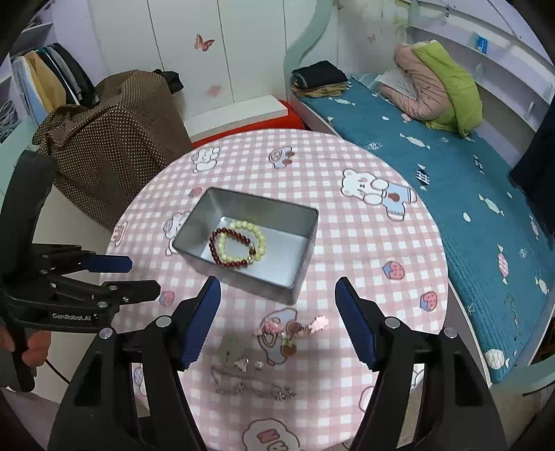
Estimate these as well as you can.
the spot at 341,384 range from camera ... 17.7 centimeters
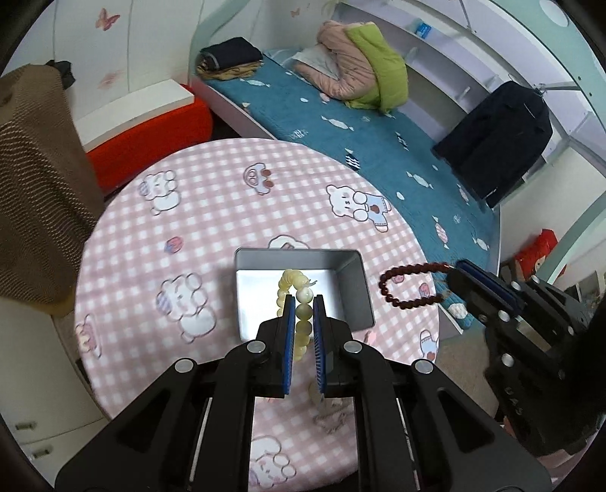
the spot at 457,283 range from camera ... 12.3 centimeters
